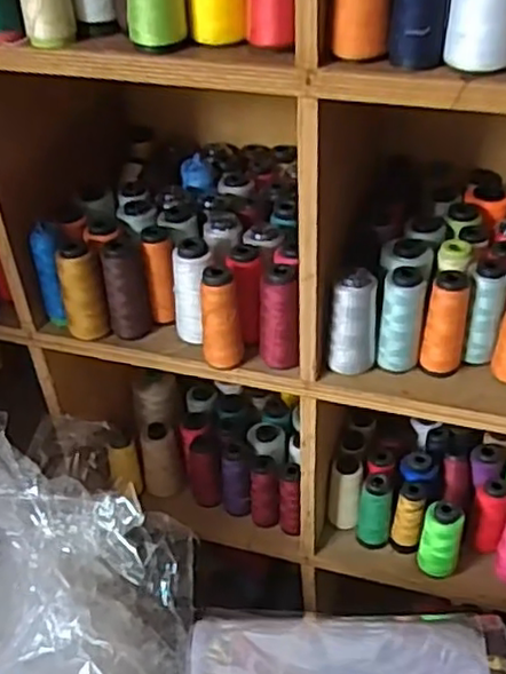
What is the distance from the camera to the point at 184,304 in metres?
0.819

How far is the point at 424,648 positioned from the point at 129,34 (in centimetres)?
61.5

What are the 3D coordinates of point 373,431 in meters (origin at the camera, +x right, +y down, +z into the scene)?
(0.168, 0.133, 1.012)

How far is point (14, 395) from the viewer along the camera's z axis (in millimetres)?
1326

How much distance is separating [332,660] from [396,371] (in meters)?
0.305

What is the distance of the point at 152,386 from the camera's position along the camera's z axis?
1.122 m

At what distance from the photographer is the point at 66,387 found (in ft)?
3.193

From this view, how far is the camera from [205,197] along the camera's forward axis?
0.893 metres

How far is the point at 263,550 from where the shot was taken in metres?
1.016

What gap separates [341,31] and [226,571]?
94.4 centimetres

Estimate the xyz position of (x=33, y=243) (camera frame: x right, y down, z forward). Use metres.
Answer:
(-0.240, -0.101, 0.827)

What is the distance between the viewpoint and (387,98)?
59.5cm

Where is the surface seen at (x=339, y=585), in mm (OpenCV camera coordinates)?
(151, 433, 1250)

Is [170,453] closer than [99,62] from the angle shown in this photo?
No

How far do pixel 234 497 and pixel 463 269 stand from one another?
1.498 ft

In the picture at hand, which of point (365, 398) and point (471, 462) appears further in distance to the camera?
point (471, 462)

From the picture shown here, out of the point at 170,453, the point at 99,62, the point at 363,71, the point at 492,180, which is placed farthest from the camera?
the point at 170,453

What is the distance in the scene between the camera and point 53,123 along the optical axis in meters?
0.886

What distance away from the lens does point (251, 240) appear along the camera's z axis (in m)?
0.822

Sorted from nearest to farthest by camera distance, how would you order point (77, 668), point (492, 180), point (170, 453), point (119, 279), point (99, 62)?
1. point (99, 62)
2. point (77, 668)
3. point (119, 279)
4. point (492, 180)
5. point (170, 453)

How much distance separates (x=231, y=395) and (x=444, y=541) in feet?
1.194

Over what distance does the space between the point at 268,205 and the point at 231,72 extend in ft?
0.866

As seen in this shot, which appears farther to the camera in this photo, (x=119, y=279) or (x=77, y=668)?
(x=119, y=279)
